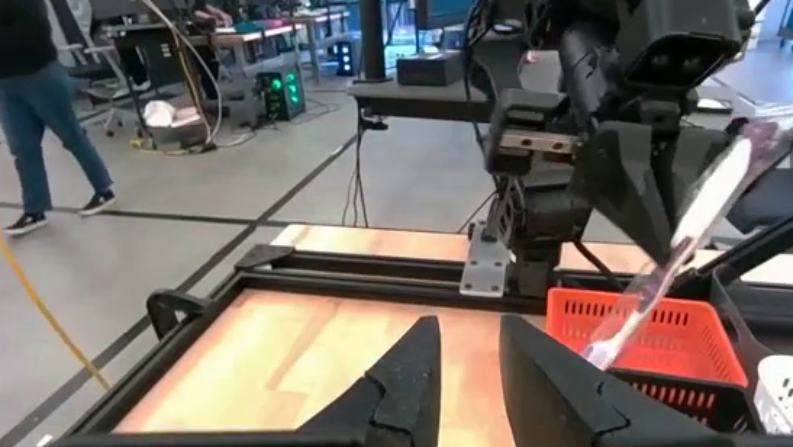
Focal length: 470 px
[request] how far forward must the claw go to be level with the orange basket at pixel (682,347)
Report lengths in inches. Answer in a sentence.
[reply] The orange basket at pixel (682,347) lies ahead of the gripper tips, along the gripper axis, by 11.7 in.
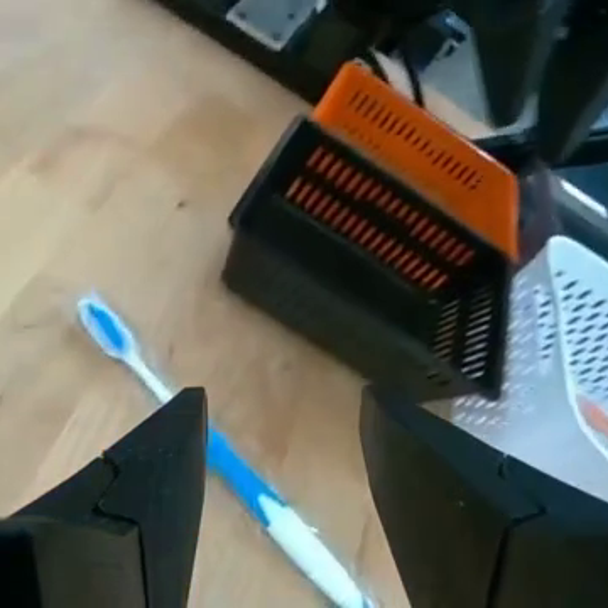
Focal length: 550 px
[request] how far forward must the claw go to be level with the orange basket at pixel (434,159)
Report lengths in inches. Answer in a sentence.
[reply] The orange basket at pixel (434,159) lies ahead of the gripper tips, along the gripper axis, by 12.7 in.
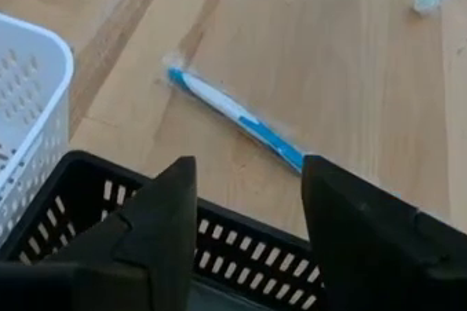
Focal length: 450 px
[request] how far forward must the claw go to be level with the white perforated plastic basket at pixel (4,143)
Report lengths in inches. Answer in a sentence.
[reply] The white perforated plastic basket at pixel (4,143) lies ahead of the gripper tips, along the gripper axis, by 5.2 in.
